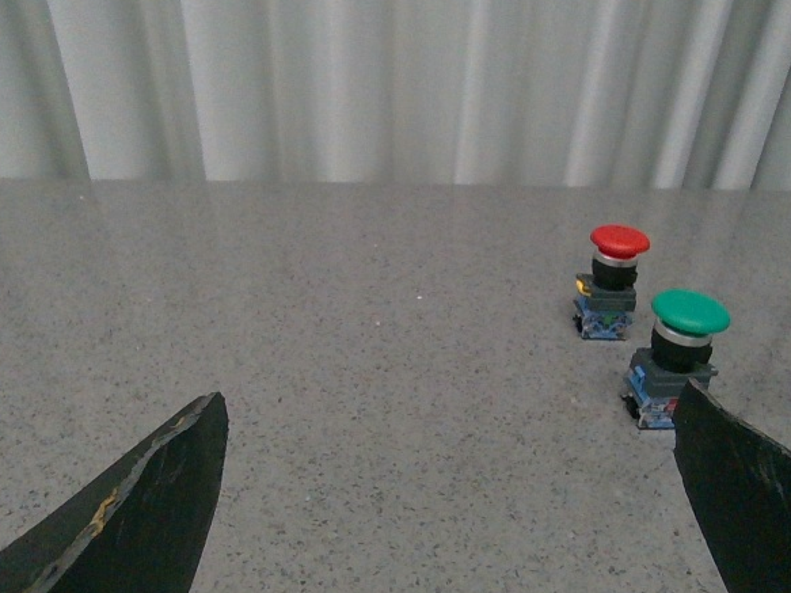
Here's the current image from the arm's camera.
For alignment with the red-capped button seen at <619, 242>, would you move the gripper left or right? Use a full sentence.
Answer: In the photo, the red-capped button seen at <619, 242> is found to the right of the gripper.
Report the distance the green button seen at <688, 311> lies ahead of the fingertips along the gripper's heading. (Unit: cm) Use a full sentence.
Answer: In the gripper's forward direction, the gap from the tips to the green button seen at <688, 311> measures 15.9 cm.
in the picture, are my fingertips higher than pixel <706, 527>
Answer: Yes.
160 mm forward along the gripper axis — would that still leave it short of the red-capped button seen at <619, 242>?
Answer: Yes
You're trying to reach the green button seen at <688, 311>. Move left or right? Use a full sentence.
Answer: To line up with the green button seen at <688, 311>, the gripper must shift right.
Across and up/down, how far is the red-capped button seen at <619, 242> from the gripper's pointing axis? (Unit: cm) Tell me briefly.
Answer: The gripper should go 14.0 cm right and 7.9 cm down.
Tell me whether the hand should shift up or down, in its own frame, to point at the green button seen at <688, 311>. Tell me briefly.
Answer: You'd move down.
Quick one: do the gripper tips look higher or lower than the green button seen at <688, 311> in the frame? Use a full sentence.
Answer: In the frame, the gripper tips appear lower than the green button seen at <688, 311>.
